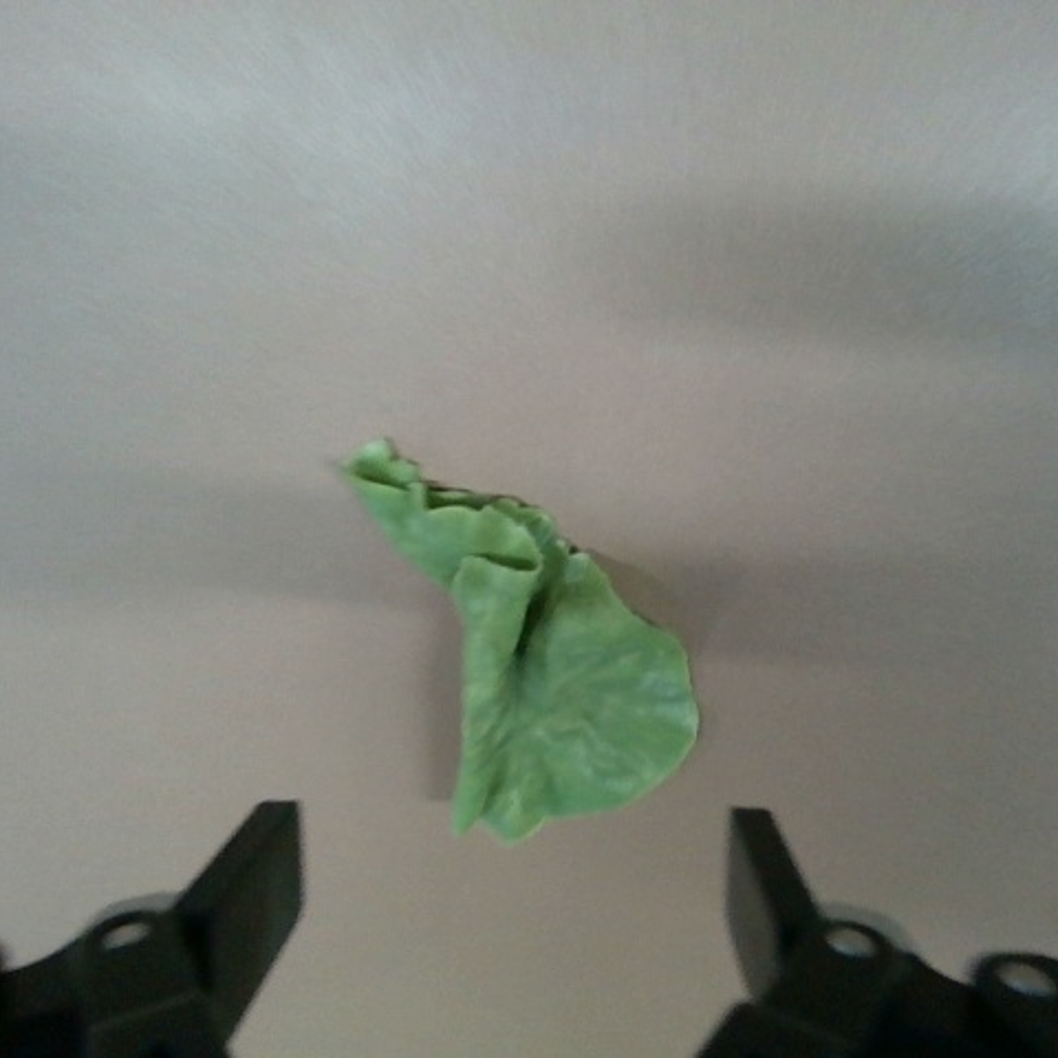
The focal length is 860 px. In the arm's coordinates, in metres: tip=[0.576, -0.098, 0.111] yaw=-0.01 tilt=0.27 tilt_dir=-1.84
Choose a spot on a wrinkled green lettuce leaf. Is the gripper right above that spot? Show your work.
Wrinkled green lettuce leaf: pixel (578, 695)
Spot straight below the gripper: (559, 620)
Gap right in the picture ≈ 0.005 m
Gap up in the picture ≈ -0.029 m
Picture right, in the arm's axes = (cos(yaw), sin(yaw)) = (cos(-0.01), sin(-0.01)) = (1.000, -0.010)
Picture up, in the arm's axes = (-sin(yaw), cos(yaw)) = (0.010, 1.000)
Move = gap right × picture right + gap up × picture up = 0.005 × (1.000, -0.010) + (-0.029) × (0.010, 1.000) = (0.005, -0.029) m
New position = tip + move = (0.576, -0.098) + (0.005, -0.029) = (0.581, -0.127) m
Length of the move = √(0.005² + (-0.029)²) = 0.029 m
Lined up (within 0.02 m)? 0.029 ≥ 0.02, so no
